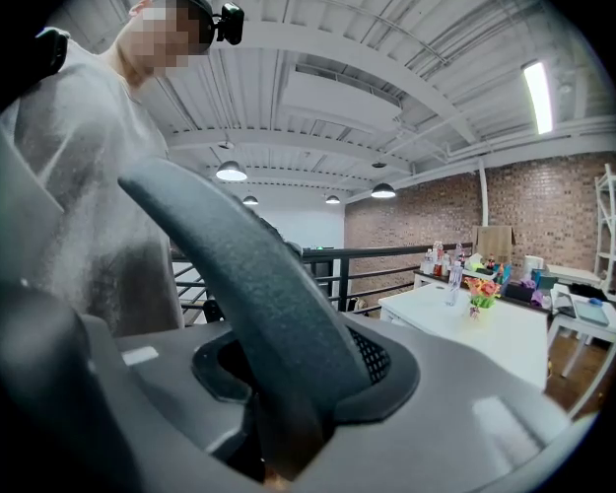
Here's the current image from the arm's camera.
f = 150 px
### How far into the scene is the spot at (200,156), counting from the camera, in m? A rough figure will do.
2.9 m

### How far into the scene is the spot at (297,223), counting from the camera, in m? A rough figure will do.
6.0 m

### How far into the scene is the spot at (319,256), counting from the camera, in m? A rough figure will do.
1.1 m

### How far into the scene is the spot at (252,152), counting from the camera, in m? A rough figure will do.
3.0 m

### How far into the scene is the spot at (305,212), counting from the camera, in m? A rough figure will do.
6.0 m

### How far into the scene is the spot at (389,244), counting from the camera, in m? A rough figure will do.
4.2 m

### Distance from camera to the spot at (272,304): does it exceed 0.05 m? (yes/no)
Yes

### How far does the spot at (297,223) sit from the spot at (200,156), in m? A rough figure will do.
4.1 m

